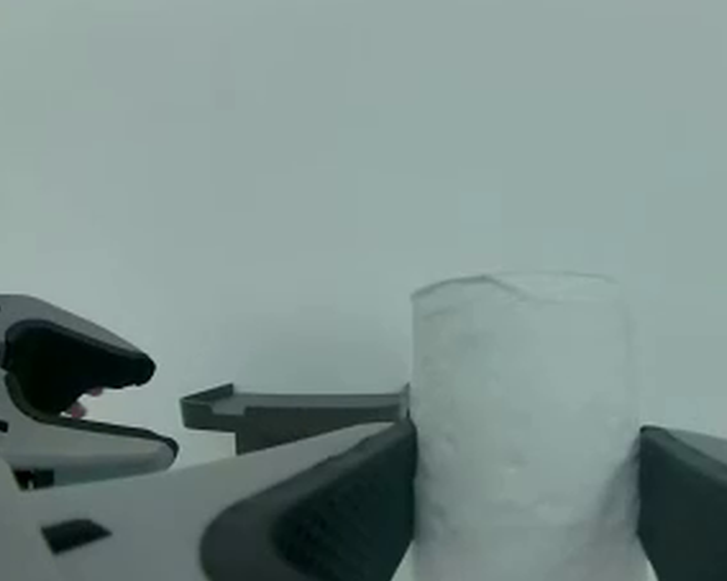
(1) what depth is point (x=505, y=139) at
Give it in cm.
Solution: 36.2 cm.
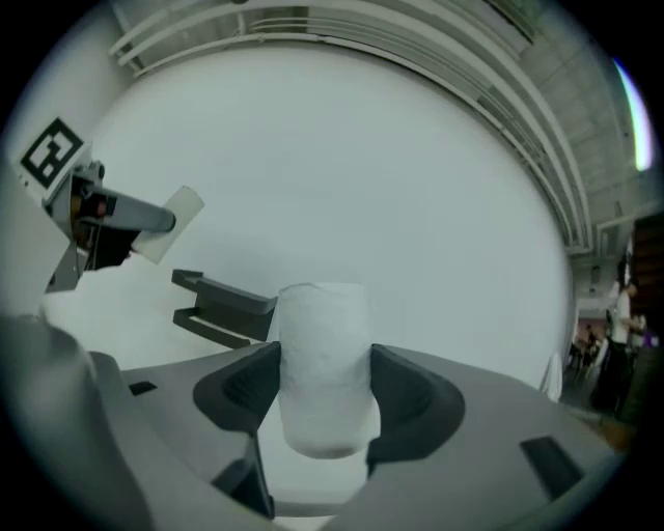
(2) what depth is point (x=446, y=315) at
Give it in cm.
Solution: 34.7 cm.
